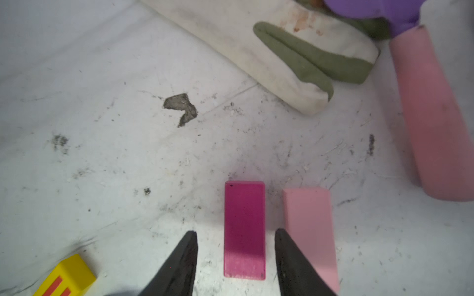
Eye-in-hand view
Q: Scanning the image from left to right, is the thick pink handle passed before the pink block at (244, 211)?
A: no
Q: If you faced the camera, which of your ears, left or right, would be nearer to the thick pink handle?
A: left
